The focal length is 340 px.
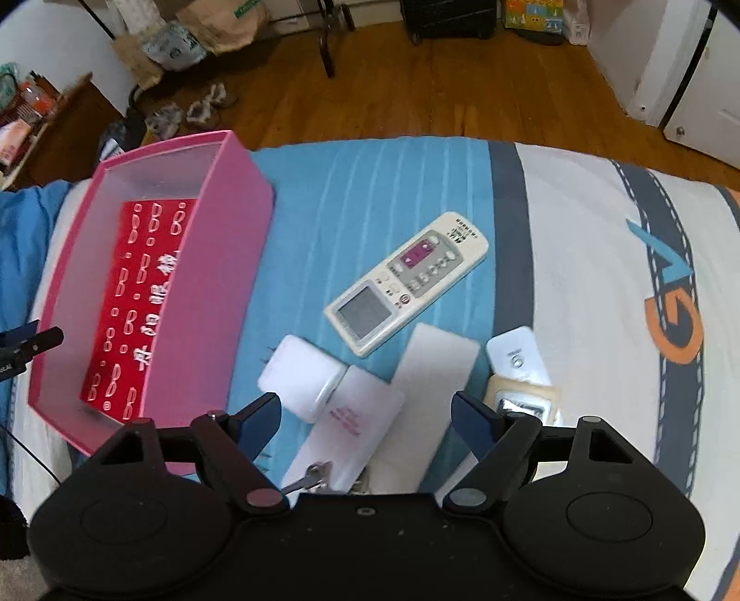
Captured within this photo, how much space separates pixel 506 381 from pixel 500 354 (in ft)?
0.080

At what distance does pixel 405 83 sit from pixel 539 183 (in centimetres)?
96.9

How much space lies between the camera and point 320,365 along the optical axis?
24.4 centimetres

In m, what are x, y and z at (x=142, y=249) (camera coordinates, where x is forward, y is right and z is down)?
(0.315, -0.243, -0.078)

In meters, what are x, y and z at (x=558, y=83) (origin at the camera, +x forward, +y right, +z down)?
(0.862, 0.692, -0.849)

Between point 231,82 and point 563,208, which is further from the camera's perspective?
point 231,82

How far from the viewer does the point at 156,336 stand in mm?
197

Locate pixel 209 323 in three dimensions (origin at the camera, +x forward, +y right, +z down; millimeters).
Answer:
(251, -122, 2)

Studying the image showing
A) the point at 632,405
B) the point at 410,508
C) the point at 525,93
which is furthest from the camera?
the point at 525,93

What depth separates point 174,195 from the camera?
340 millimetres

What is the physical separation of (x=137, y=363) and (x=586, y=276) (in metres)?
0.413

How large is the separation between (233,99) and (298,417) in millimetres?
1351

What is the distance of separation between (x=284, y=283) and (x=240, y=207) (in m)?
0.079

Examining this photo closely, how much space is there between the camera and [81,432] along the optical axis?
0.251 meters

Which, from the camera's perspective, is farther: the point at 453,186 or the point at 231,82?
the point at 231,82

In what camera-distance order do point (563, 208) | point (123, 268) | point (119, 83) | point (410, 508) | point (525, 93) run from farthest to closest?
1. point (119, 83)
2. point (525, 93)
3. point (123, 268)
4. point (563, 208)
5. point (410, 508)

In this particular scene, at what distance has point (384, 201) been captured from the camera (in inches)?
12.10

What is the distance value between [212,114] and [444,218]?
1266mm

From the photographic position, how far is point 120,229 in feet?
1.049

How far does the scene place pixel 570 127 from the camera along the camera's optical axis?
0.805 m

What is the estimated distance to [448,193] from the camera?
29.5cm

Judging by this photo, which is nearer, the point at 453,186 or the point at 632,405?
the point at 632,405

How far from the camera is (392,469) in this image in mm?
219
